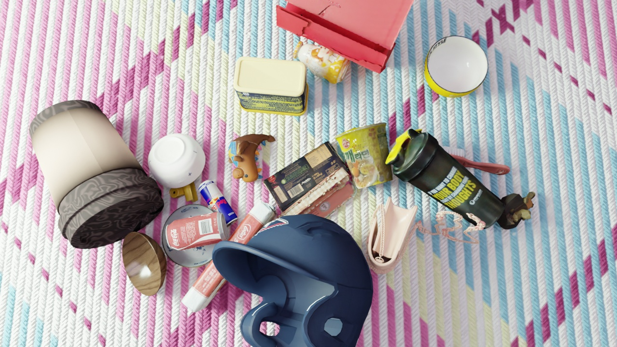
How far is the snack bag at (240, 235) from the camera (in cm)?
79.7
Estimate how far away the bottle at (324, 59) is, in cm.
87.1
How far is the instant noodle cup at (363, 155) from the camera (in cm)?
82.5
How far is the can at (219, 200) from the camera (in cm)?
83.7
